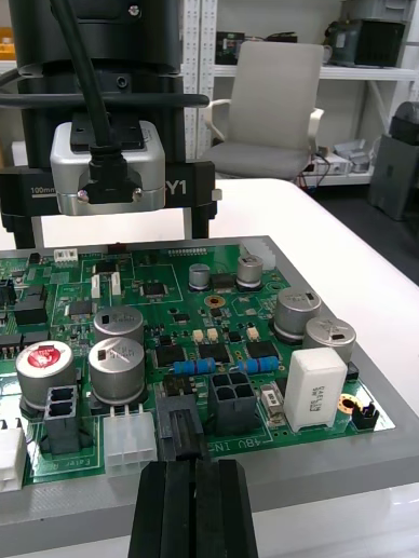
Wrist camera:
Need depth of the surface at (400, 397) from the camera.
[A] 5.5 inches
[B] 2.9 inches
A

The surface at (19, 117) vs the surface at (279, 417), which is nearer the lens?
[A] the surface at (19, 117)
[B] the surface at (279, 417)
B

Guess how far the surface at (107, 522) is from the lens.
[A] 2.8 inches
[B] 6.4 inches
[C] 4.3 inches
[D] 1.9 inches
C

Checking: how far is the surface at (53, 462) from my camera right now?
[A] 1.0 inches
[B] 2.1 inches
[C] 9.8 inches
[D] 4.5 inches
D

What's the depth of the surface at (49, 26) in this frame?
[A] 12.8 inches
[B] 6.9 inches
B

